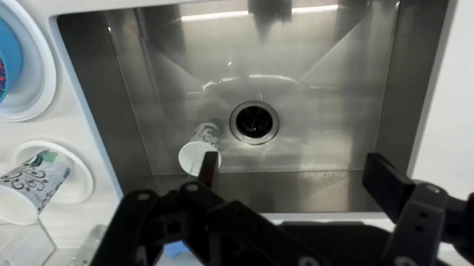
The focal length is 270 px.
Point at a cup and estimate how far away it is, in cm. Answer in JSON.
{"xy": [30, 184], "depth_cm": 42.6}
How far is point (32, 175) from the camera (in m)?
0.437
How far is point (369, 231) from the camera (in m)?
0.093
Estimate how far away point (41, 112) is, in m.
0.455
